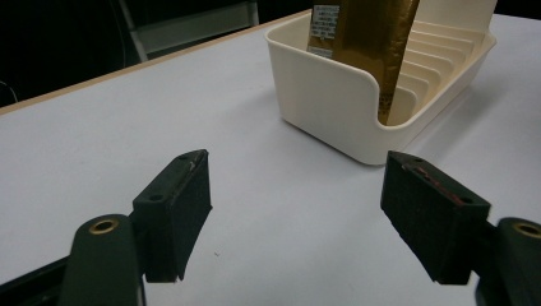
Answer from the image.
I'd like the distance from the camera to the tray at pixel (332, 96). around 22.0 centimeters
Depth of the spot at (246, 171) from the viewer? around 25.2 centimeters
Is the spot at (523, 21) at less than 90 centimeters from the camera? yes
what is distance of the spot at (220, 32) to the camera around 179.9 centimeters
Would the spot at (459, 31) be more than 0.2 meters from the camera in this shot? yes
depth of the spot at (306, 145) around 27.1 centimeters
